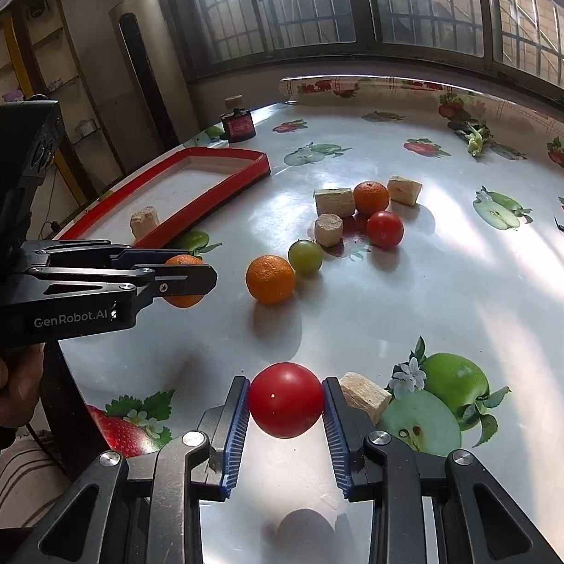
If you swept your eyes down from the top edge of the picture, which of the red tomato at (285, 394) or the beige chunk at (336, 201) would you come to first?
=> The beige chunk
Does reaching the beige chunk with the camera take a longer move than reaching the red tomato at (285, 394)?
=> Yes
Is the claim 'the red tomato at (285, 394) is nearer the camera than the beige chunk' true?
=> Yes
